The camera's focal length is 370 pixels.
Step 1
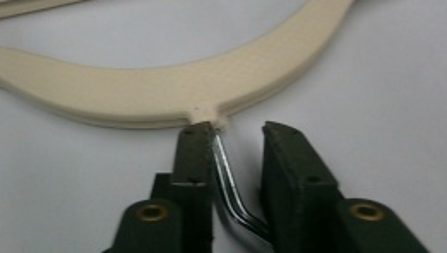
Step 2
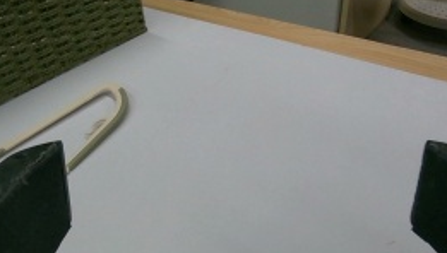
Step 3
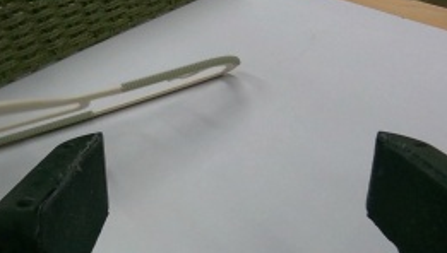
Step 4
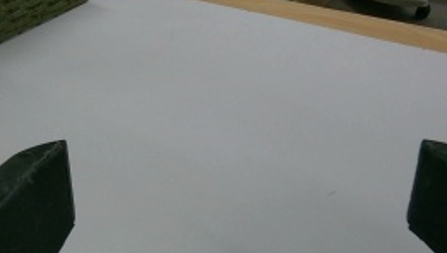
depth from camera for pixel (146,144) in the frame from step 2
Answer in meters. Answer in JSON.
{"estimate_m": 0.342}
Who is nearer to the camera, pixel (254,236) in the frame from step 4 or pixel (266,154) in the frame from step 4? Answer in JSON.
{"estimate": "pixel (254,236) in the frame from step 4"}
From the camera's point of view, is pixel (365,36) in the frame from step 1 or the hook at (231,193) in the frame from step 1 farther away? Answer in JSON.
{"estimate": "pixel (365,36) in the frame from step 1"}
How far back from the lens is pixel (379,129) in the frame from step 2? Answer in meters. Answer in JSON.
{"estimate_m": 0.337}
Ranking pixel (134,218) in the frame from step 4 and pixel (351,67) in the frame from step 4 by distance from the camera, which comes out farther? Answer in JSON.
{"estimate": "pixel (351,67) in the frame from step 4"}
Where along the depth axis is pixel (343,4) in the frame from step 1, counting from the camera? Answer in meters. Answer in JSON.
{"estimate_m": 0.139}
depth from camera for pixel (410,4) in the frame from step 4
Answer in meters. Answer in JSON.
{"estimate_m": 1.680}
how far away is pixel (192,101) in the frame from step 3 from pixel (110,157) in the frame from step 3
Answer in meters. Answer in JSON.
{"estimate_m": 0.087}
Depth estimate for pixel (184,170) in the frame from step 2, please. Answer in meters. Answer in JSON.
{"estimate_m": 0.313}
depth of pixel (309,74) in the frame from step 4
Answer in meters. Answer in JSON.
{"estimate_m": 0.352}
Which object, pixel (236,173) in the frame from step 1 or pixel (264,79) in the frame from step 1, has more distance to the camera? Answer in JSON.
{"estimate": "pixel (264,79) in the frame from step 1"}
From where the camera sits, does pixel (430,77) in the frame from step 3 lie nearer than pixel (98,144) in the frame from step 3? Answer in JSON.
{"estimate": false}
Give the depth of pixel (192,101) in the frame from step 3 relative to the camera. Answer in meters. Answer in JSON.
{"estimate_m": 0.325}
